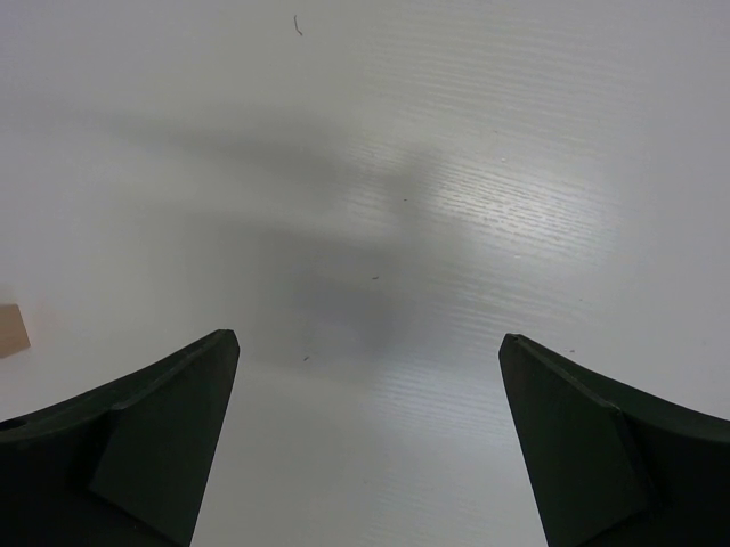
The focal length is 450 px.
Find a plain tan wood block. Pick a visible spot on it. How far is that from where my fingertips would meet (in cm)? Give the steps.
Where the fingertips would meet: at (364, 344), depth: about 14.9 cm
Plain tan wood block: at (14, 336), depth: about 28.9 cm
Forward = object depth - fingertip depth = 28.9 - 14.9 = 14.0 cm
Right of the fingertips: about -23.1 cm
Down from the fingertips: about 1.6 cm
Straight-line distance = sqrt(forward^2 + right^2 + down^2) = sqrt(14.0^2 + (-23.1)^2 + 1.6^2) = 27.1 cm
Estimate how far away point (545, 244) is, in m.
0.255
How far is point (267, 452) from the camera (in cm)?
29.4
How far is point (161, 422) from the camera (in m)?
0.097
